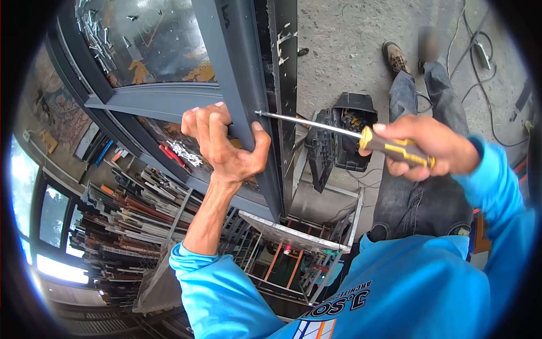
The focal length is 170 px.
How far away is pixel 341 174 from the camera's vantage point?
5.510 feet

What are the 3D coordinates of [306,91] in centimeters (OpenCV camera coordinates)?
(19.5, -48.6, 104.1)

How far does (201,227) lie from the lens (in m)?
0.26

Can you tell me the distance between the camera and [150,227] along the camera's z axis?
1482mm

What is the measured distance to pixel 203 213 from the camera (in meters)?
0.26

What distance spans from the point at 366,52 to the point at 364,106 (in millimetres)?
296

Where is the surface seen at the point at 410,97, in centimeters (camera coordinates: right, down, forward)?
(53.5, -27.7, 49.6)

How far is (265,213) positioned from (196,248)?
17.98 inches

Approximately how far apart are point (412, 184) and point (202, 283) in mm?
512

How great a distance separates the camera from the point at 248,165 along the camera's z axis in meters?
0.20

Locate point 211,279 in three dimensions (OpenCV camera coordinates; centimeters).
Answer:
(-10.9, 18.9, 23.1)

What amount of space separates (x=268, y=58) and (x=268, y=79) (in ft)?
0.09

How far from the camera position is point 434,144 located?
0.13m

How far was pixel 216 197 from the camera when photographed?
248 mm

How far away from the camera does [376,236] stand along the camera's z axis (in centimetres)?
35.0

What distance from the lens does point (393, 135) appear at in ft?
0.51

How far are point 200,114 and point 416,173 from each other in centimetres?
25.3

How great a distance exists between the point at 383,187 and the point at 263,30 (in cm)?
44.8
